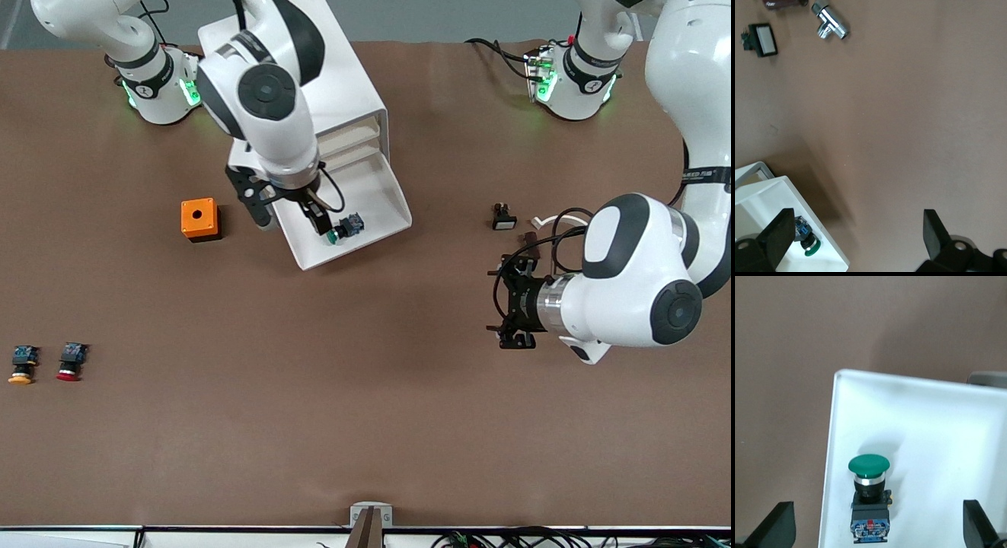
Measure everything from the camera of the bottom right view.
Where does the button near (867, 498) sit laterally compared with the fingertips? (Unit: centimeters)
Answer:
Something like 1.6 centimeters left.
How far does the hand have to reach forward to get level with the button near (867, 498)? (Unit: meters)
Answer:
0.104 meters in the pointing direction.
